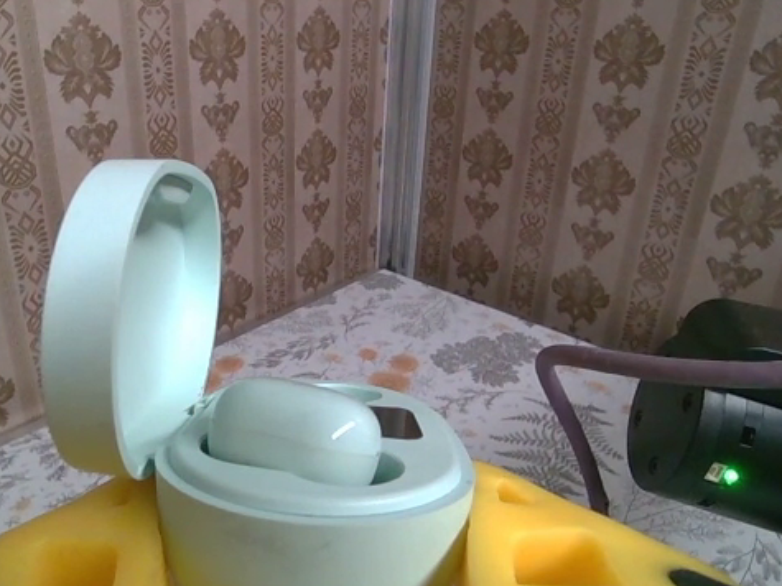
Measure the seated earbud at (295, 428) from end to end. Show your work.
Physical size ≈ 2.0 cm
Edge pixels: (213, 410), (380, 447)
Apparent size = sqrt((380 - 213)^2 + (447 - 410)^2) = 171 px
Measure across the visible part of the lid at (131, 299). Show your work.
Physical size ≈ 3.6 cm
Edge pixels: (110, 473), (149, 159)
Apparent size = sqrt((149 - 110)^2 + (473 - 159)^2) = 316 px
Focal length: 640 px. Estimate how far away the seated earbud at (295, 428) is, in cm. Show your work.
Distance from the camera = focal length * physical size / apparent size = 640 * 2.0 / 171 = 7.5 cm
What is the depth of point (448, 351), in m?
0.674
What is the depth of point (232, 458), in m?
0.073
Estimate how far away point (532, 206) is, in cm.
76.1
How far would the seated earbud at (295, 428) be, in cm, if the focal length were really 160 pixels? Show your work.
Distance from the camera = focal length * physical size / apparent size = 160 * 2.0 / 171 = 1.9 cm
